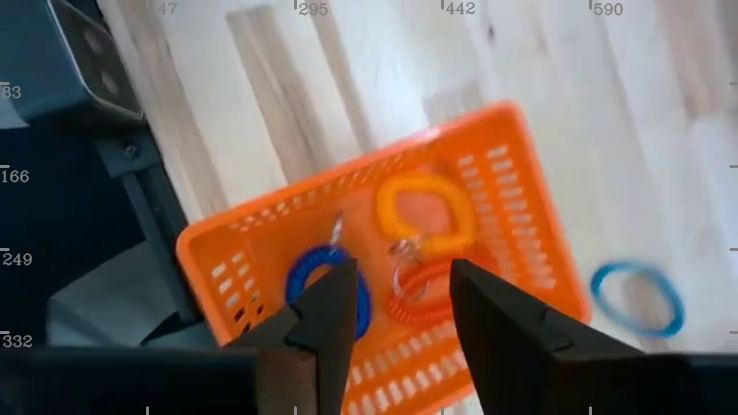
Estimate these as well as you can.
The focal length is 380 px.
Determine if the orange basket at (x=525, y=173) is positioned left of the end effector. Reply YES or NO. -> NO
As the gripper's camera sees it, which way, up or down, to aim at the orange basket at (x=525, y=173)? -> up
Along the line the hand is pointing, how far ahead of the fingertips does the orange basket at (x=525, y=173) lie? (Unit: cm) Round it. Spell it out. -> seven centimetres
